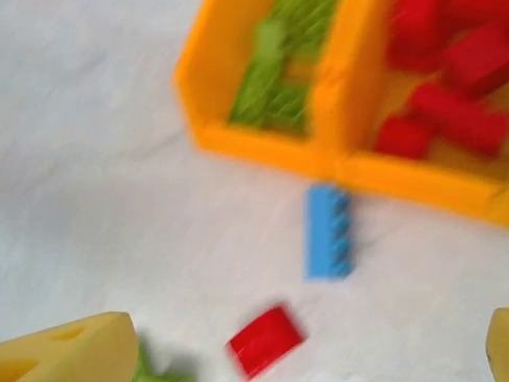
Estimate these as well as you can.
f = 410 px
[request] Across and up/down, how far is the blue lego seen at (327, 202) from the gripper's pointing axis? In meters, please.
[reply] 0.014 meters to the right, then 0.065 meters down.
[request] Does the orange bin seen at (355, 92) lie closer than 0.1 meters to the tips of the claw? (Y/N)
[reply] N.
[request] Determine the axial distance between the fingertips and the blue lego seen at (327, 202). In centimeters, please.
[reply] 17.4 centimeters.
